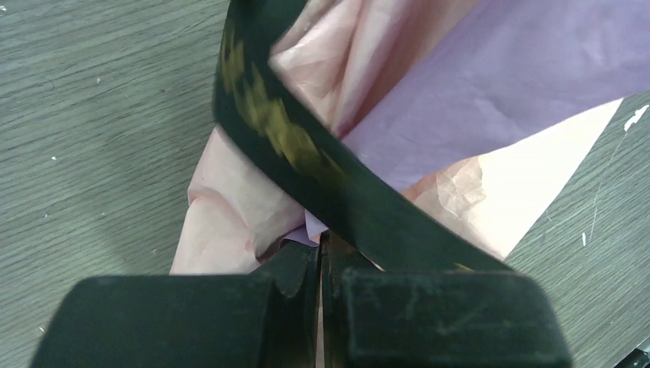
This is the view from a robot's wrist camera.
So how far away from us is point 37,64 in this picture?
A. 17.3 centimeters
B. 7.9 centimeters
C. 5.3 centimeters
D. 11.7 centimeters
D
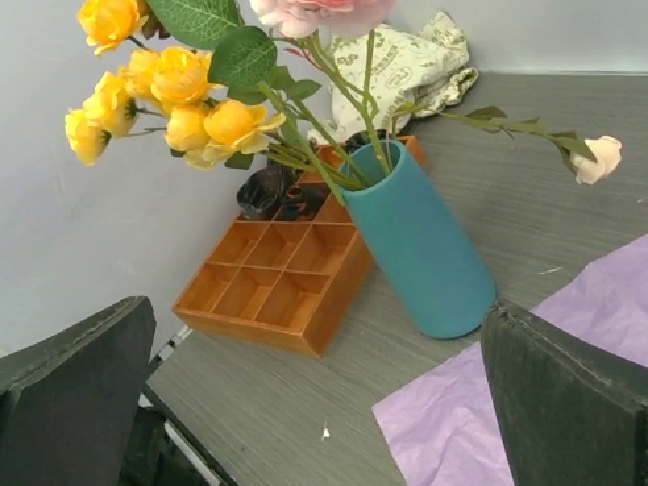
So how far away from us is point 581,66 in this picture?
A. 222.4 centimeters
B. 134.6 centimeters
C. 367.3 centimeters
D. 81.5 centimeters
D
